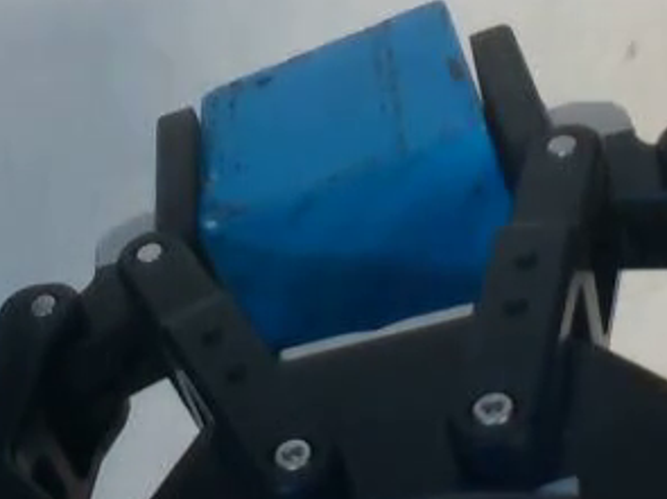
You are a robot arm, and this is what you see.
The z-distance from the camera to the point at [111, 184] is 414 millimeters.
The point at [125, 44] has a depth from the camera of 390 millimeters.
In this image, the depth of the point at [625, 57] is roughly 397 millimeters.
The distance between the lens and the point at [505, 364] is 141 millimeters.
Relative to the point at [505, 400], the point at [23, 118] is further back by 266 millimeters.
The estimated depth of the point at [645, 55] from the camera is 397 millimeters.
